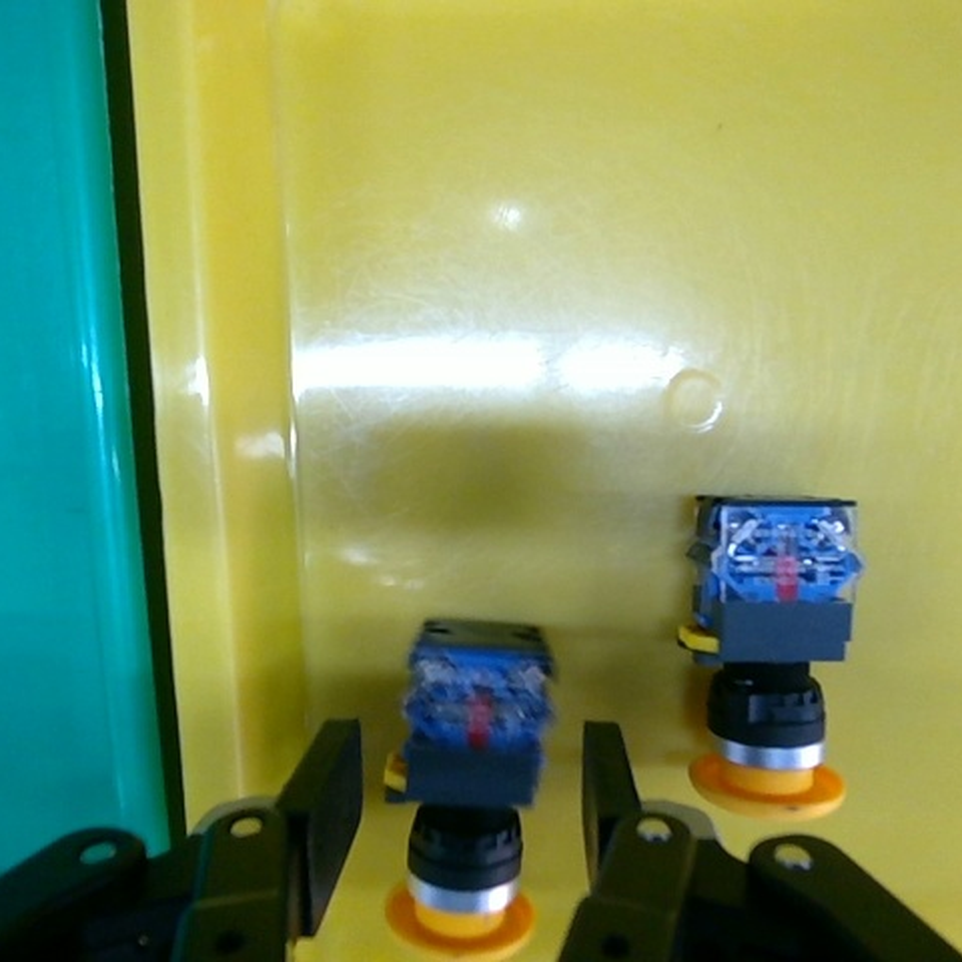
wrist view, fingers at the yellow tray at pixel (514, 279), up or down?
Up.
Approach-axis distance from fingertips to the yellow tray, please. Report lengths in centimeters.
About 5.3 centimeters.
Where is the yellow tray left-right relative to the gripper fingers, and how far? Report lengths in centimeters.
Right 0.8 centimeters.
